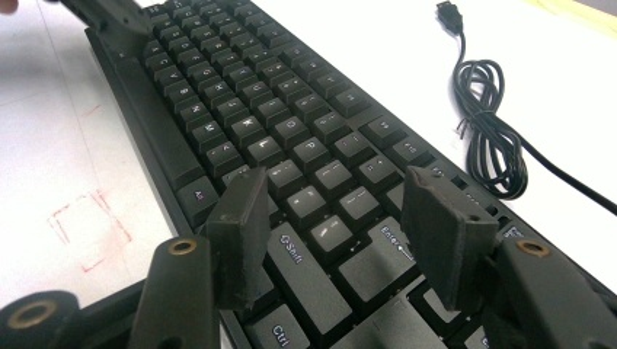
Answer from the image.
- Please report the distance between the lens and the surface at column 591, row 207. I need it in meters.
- 0.165 m
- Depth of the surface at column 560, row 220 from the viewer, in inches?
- 6.3 in
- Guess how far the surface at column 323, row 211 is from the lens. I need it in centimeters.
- 14.0 cm
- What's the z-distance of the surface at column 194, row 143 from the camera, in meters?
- 0.169 m
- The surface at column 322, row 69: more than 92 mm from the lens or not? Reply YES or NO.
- YES
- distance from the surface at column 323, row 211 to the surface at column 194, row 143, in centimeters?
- 8.1 cm
